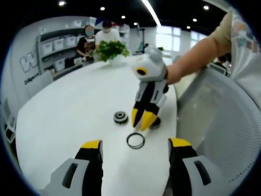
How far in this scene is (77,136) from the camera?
20.1cm

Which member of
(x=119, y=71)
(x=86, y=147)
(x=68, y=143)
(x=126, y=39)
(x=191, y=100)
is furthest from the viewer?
(x=126, y=39)

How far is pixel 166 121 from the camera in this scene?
0.819 ft

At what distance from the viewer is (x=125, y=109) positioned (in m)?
0.302

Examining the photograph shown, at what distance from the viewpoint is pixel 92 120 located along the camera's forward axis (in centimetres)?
25.7

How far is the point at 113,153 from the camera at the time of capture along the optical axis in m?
0.174

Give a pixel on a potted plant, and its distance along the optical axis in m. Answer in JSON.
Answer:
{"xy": [109, 50], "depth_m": 0.708}

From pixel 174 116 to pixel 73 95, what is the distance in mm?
489

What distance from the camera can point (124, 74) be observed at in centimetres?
61.0

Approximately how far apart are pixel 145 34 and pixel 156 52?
4940mm

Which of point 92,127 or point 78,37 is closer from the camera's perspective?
point 92,127

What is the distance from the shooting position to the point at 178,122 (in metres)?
0.282

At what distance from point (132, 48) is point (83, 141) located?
4.913 metres

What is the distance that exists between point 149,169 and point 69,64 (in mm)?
2517

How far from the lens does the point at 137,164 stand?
0.494ft

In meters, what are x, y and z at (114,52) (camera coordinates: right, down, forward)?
(-0.188, -0.467, 0.730)

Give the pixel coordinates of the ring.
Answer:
(135, 140)

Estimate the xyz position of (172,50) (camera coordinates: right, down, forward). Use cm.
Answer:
(203.6, -261.1, 370.0)

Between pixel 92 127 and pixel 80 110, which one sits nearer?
pixel 92 127
